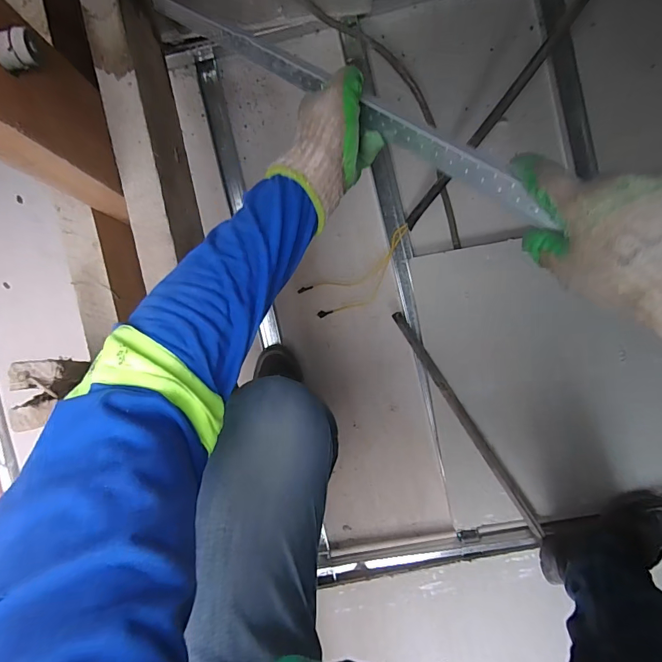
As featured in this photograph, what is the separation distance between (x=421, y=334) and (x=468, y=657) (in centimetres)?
72.5

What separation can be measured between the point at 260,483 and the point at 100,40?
1.615 feet

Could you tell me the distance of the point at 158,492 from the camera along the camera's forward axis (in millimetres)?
190

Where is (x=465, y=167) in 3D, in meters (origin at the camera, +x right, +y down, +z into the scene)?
(0.116, -0.141, 0.344)

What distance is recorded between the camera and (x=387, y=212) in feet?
2.981

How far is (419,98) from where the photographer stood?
87.7 centimetres

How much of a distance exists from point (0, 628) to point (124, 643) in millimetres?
38

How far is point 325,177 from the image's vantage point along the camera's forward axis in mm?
351

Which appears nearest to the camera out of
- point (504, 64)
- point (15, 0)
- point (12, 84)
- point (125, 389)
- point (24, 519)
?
point (24, 519)

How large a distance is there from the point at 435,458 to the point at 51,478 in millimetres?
852

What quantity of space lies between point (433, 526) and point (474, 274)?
574 millimetres

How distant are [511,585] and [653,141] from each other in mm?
1065

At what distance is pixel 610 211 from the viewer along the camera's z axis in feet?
0.767

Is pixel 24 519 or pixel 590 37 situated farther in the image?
pixel 590 37

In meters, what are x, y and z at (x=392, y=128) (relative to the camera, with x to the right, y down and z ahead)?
(0.060, -0.197, 0.388)

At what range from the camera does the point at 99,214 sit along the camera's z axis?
0.467 meters

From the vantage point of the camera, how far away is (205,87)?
35.52 inches

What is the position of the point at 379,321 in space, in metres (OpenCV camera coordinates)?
(0.111, -0.022, 0.921)

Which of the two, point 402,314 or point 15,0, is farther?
point 402,314

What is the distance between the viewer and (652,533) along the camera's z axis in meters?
0.816

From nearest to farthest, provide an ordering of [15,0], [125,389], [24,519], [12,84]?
1. [24,519]
2. [125,389]
3. [12,84]
4. [15,0]

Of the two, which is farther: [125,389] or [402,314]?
[402,314]

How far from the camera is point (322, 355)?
3.061 feet
